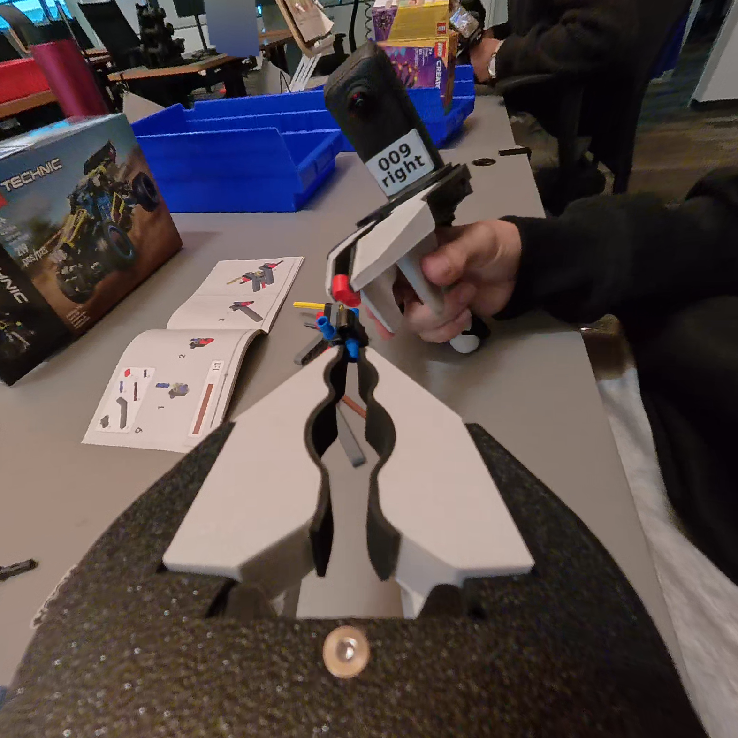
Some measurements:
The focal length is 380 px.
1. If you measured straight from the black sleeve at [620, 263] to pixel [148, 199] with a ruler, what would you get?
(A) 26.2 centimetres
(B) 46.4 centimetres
B
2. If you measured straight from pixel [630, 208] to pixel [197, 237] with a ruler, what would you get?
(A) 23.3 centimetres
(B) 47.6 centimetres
B
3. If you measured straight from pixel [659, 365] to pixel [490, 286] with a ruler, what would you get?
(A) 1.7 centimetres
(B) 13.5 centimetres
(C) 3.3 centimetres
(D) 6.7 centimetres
B
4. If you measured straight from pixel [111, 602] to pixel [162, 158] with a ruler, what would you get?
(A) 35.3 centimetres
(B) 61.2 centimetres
B
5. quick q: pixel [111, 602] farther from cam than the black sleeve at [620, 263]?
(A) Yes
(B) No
B
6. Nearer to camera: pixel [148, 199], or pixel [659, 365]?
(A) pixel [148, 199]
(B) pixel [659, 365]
B
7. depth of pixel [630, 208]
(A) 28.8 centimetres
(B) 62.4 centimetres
A
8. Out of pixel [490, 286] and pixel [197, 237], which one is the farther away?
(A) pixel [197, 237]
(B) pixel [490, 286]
A
